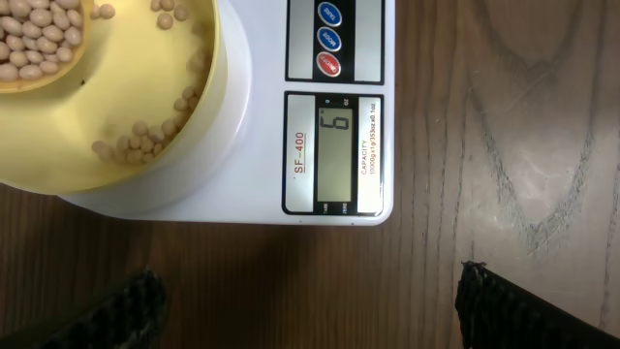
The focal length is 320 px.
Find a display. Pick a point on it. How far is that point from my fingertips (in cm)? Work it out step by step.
Where the fingertips would meet: at (309, 286), depth ≈ 9.5 cm
Display: at (334, 117), depth ≈ 17.6 cm
Ahead = object depth − fingertip depth = 17.6 − 9.5 = 8.1 cm
Right of the fingertips ≈ 1.3 cm
Down from the fingertips ≈ -6.6 cm
Total distance = √(ahead² + right² + down²) = √(8.1² + 1.3² + (-6.6)²) = 10.5 cm
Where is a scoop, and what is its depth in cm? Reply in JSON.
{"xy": [17, 86], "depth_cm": 14.2}
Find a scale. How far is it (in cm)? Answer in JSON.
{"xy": [289, 164], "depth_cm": 17.4}
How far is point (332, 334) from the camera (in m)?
0.187
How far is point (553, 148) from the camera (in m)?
0.184
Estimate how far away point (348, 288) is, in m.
0.188
